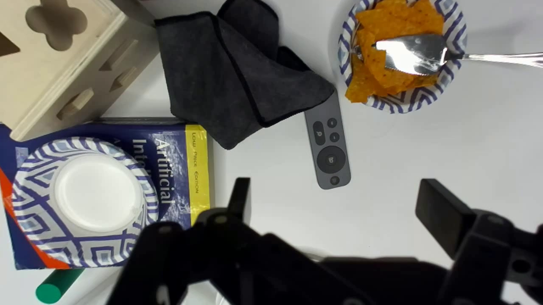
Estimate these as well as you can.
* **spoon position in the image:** (x=403, y=55)
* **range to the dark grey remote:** 417 mm
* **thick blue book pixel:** (x=175, y=169)
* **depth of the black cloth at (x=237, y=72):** 345 mm
